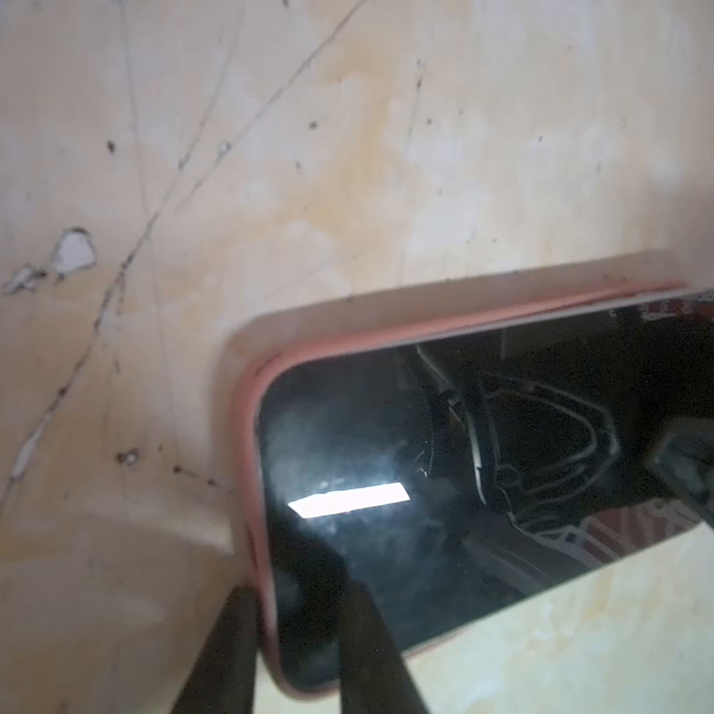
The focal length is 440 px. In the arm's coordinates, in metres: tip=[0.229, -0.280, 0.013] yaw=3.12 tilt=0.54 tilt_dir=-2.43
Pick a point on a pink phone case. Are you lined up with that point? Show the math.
Pink phone case: at (248, 448)
Going straight down, the gripper lands at: (291, 614)
Error right in the image ≈ -0.009 m
Error up in the image ≈ 0.035 m
Image right, in the arm's axes = (cos(yaw), sin(yaw)) = (cos(3.12), sin(3.12)) = (-1.000, 0.022)
Image up, in the arm's axes = (-sin(yaw), cos(yaw)) = (-0.022, -1.000)
Move = error right × image right + error up × image up = -0.009 × (-1.000, 0.022) + 0.035 × (-0.022, -1.000) = (0.008, -0.035) m
Target = tip + move = (0.229, -0.280) + (0.008, -0.035) = (0.237, -0.315) m
Distance to move = √(0.008² + (-0.035)²) = 0.036 m
Lined up (within 0.02 m)? 0.036 ≥ 0.02, so no
